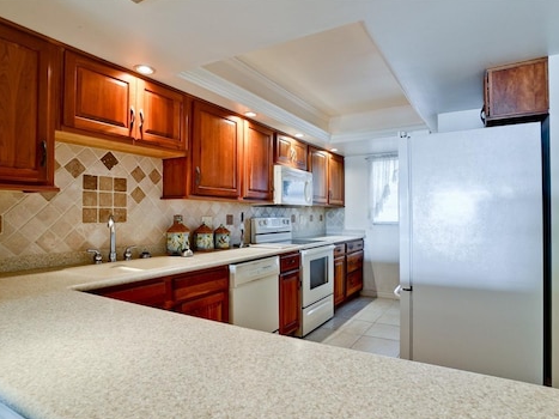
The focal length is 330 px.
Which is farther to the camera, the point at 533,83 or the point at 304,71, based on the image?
the point at 304,71

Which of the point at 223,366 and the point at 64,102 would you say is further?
the point at 64,102

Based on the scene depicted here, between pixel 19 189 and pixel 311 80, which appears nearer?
pixel 19 189

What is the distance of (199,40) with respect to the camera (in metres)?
1.73

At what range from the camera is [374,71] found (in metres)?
2.80

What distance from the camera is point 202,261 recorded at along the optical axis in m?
2.21

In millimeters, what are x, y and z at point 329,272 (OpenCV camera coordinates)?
(570, 696, 3636)

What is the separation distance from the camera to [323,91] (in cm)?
332

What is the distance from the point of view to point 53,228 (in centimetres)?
202

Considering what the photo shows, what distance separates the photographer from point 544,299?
1.72 metres

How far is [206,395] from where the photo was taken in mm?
534

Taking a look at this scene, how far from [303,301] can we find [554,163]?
7.29ft

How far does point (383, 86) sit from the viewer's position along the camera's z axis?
10.3ft

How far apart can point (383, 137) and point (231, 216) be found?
195 centimetres

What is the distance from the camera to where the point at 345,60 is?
2611 millimetres

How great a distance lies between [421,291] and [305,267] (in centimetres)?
141

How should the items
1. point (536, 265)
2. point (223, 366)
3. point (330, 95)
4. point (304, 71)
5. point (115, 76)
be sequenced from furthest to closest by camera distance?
point (330, 95), point (304, 71), point (115, 76), point (536, 265), point (223, 366)

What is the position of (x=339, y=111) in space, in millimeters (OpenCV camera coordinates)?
(738, -1183, 3961)

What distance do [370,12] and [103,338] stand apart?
1569 mm

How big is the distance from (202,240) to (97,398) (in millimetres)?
2274

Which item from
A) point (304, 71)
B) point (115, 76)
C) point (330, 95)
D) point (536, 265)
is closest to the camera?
point (536, 265)

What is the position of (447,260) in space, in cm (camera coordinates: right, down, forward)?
(96, 29, 182)

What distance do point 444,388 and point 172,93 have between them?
2.34m
